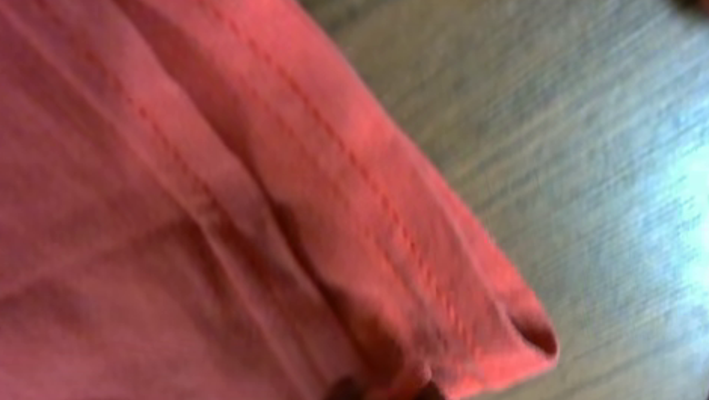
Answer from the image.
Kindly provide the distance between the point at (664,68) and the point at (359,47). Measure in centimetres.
Around 5.0 cm
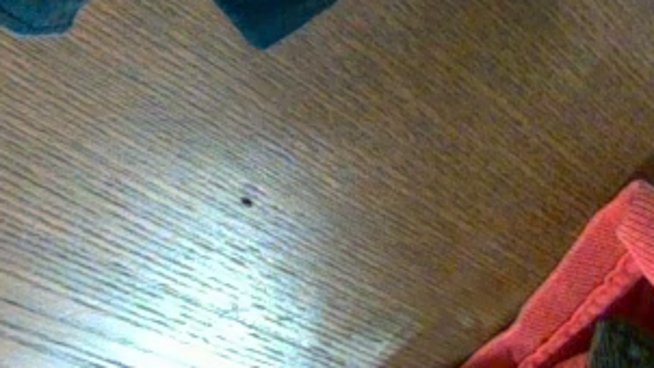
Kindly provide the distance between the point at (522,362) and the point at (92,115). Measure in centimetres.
Around 14.4 cm
